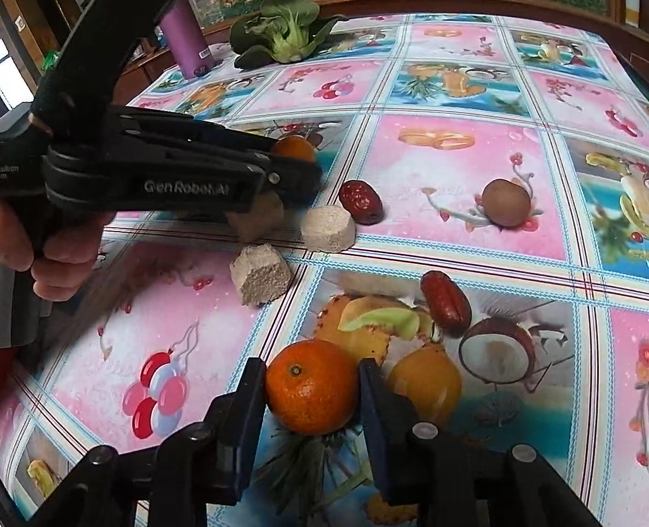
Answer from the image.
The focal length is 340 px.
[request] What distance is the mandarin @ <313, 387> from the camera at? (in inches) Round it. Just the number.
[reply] 4
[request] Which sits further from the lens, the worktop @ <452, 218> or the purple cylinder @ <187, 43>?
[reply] purple cylinder
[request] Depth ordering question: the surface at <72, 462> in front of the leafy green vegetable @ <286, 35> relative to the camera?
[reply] Yep
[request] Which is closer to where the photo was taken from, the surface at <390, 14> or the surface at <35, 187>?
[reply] surface at <35, 187>
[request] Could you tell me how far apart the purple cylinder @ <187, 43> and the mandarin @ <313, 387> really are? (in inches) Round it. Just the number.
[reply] 23
